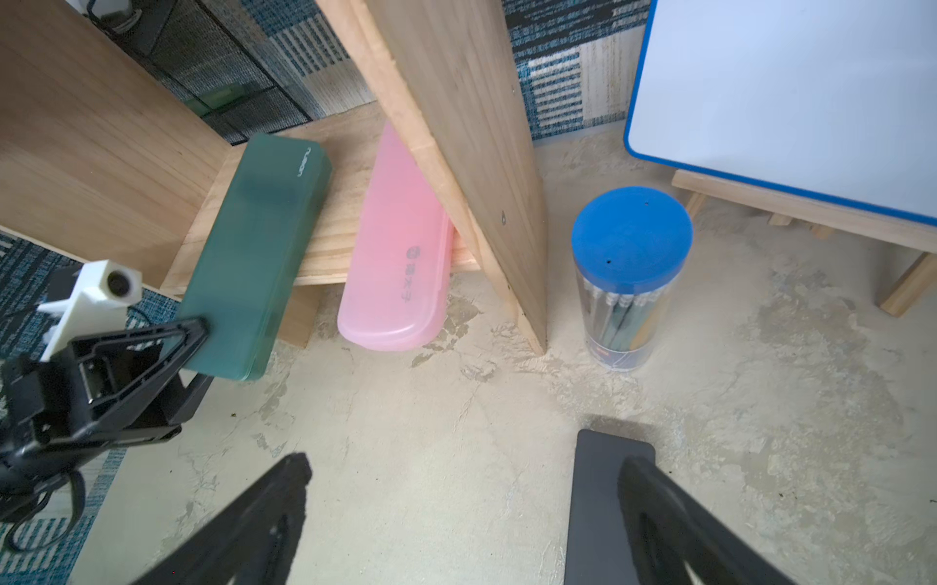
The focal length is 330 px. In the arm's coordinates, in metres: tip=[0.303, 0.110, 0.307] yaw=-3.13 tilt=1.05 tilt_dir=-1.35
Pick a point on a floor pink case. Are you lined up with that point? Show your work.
Floor pink case: at (392, 311)
Where the gripper would land if it went straight down: (565, 497)
Gap right in the image ≈ -0.071 m
Gap up in the image ≈ 0.092 m
Image right, in the arm's axes = (cos(yaw), sin(yaw)) = (cos(-3.13), sin(-3.13)) = (-1.000, -0.012)
Image up, in the arm's axes = (-sin(yaw), cos(yaw)) = (0.012, -1.000)
Move = gap right × image right + gap up × image up = -0.071 × (-1.000, -0.012) + 0.092 × (0.012, -1.000) = (0.072, -0.091) m
New position = tip + move = (0.303, 0.110) + (0.072, -0.091) = (0.375, 0.019) m
Distance to move = √(0.072² + (-0.091)²) = 0.116 m
Lined up (within 0.02 m)? 0.116 ≥ 0.02, so no
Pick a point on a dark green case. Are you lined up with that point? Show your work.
Dark green case: at (238, 291)
Where the gripper would land if it went straight down: (565, 497)
Gap right in the image ≈ -0.219 m
Gap up in the image ≈ 0.134 m
Image right, in the arm's axes = (cos(yaw), sin(yaw)) = (cos(-3.13), sin(-3.13)) = (-1.000, -0.012)
Image up, in the arm's axes = (-sin(yaw), cos(yaw)) = (0.012, -1.000)
Move = gap right × image right + gap up × image up = -0.219 × (-1.000, -0.012) + 0.134 × (0.012, -1.000) = (0.221, -0.131) m
New position = tip + move = (0.303, 0.110) + (0.221, -0.131) = (0.524, -0.021) m
Distance to move = √(0.221² + (-0.131)²) = 0.257 m
Lined up (within 0.02 m)? 0.257 ≥ 0.02, so no
